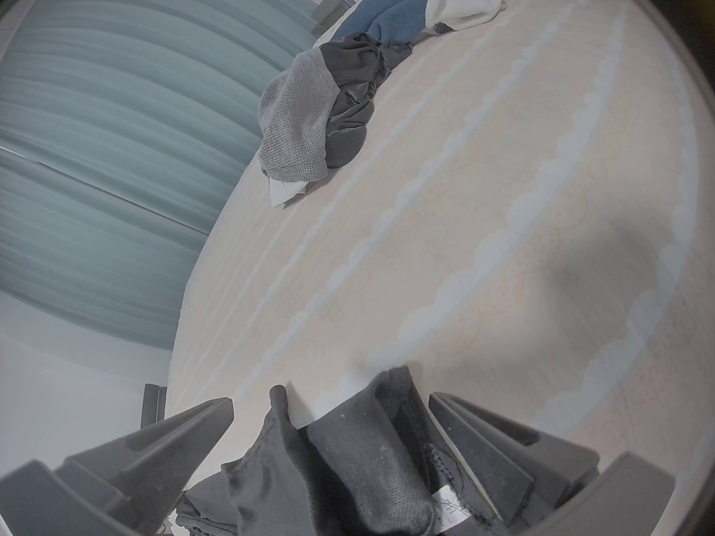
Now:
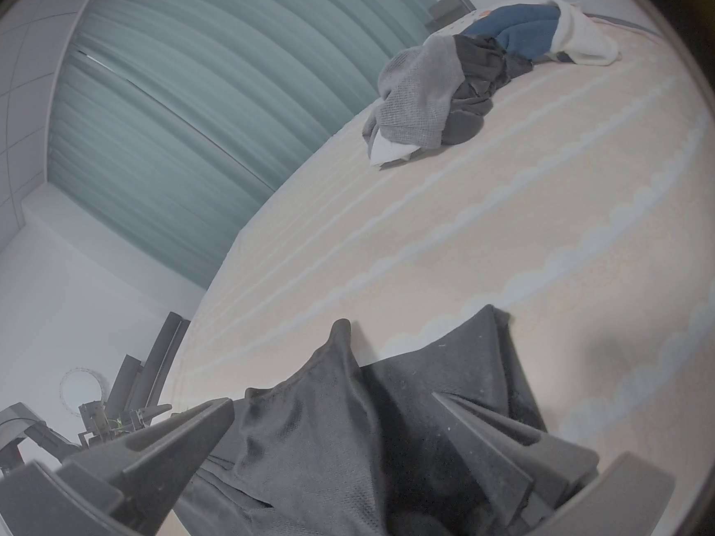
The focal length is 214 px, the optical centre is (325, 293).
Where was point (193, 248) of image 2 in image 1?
[147, 313]
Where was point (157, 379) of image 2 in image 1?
hidden
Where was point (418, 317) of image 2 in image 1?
[333, 374]
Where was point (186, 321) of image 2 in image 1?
[164, 389]
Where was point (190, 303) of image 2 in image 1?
[161, 368]
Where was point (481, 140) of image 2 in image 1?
[365, 155]
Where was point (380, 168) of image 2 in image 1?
[284, 206]
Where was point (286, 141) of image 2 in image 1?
[204, 183]
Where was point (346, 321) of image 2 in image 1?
[279, 387]
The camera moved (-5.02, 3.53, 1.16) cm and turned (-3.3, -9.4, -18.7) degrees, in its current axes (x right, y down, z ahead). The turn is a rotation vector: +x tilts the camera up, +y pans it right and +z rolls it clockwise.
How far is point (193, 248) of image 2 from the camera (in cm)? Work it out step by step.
Match in image 1: (147, 313)
Lens distortion: too large to triangulate
Estimated depth: about 196.6 cm
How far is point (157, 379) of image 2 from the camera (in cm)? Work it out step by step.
Match in image 1: hidden, so can't triangulate
Estimated depth: about 168.6 cm
